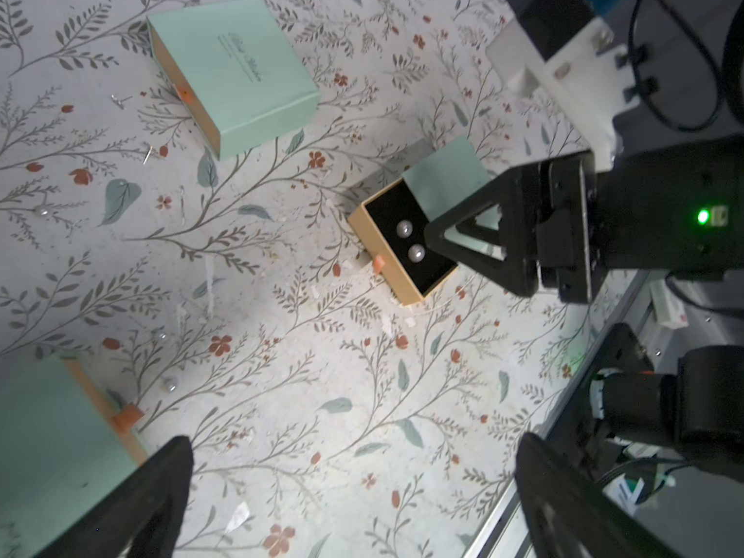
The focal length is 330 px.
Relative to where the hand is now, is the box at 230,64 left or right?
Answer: left
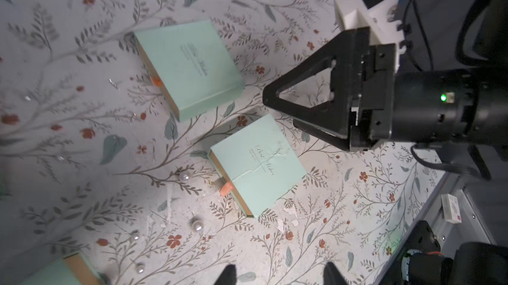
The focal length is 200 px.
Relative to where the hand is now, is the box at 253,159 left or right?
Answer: left
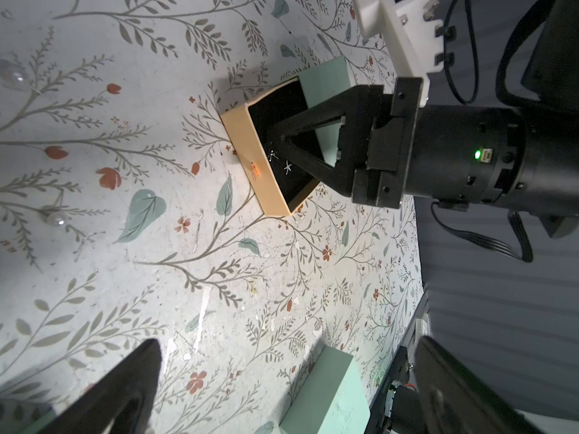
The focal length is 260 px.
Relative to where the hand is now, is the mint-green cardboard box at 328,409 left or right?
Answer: right
